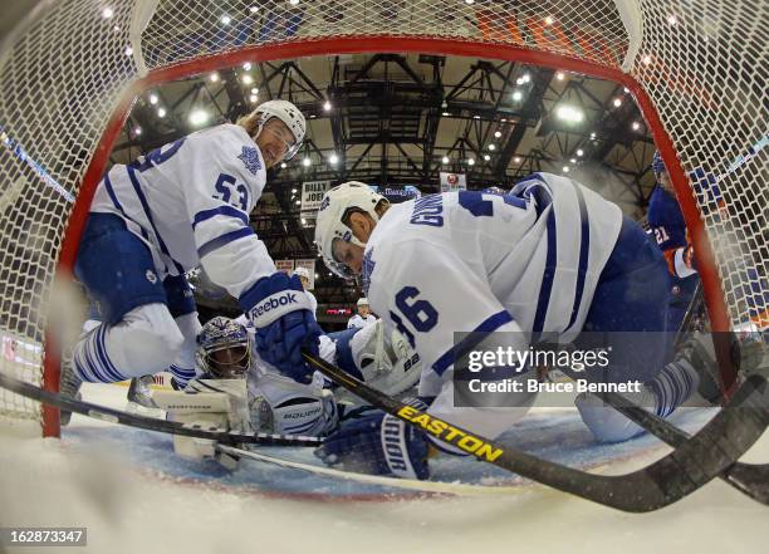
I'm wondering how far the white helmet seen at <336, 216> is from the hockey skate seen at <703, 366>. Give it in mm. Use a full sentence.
The distance from the hockey skate seen at <703, 366> to the white helmet seen at <336, 216> is 1303 mm.
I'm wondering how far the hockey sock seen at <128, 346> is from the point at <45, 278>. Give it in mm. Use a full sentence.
The distance from the point at <45, 278> to the hockey sock seen at <128, 346> is 330 mm.
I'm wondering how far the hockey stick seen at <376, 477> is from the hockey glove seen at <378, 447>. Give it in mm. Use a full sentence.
The distance from the hockey glove seen at <378, 447> to the hockey stick seen at <376, 477> is 204 mm.
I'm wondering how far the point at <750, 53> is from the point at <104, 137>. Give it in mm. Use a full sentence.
The distance from the point at <104, 137> to the point at <750, 53> is 2003 mm.
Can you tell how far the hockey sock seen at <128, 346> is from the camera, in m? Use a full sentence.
Relative to the camera, the hockey sock seen at <128, 346> sits at a depth of 2.169 m.
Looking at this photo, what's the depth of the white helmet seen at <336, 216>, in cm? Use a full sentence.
From the lens, the white helmet seen at <336, 216> is about 215.9 cm away.
